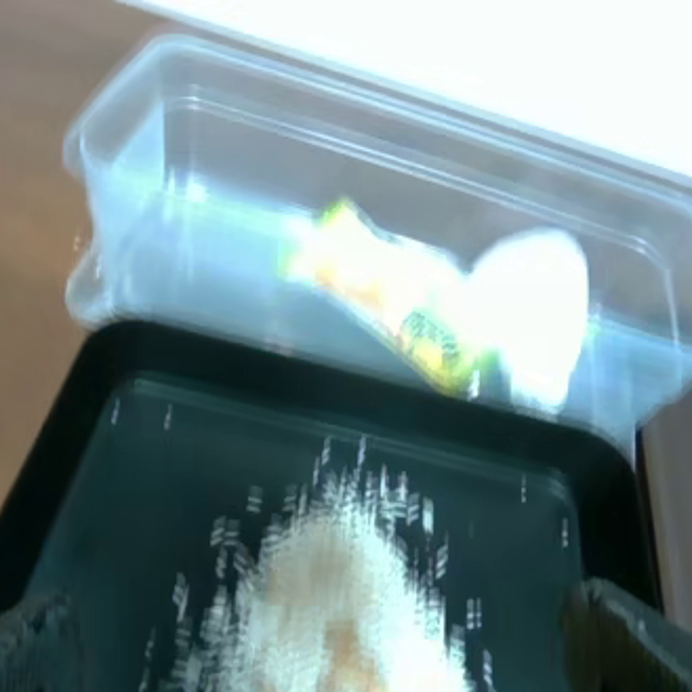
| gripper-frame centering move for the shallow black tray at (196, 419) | Left 60mm, down 96mm |
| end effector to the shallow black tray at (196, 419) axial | 227mm |
